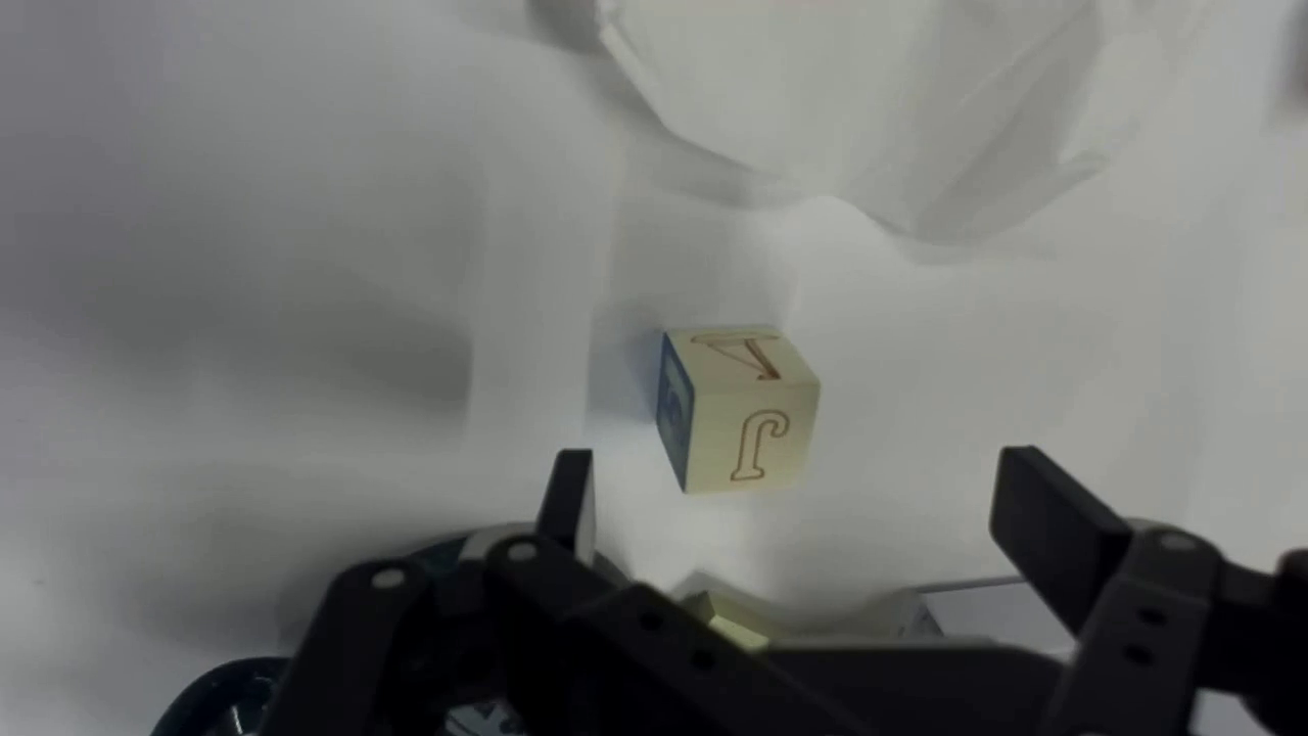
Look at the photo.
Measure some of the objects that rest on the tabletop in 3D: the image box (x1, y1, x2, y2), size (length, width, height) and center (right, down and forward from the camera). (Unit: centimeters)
1. wooden letter block: [657, 327, 820, 494], [3.1, 2.9, 3.3], [1.7, 0.7, 18.4] cm

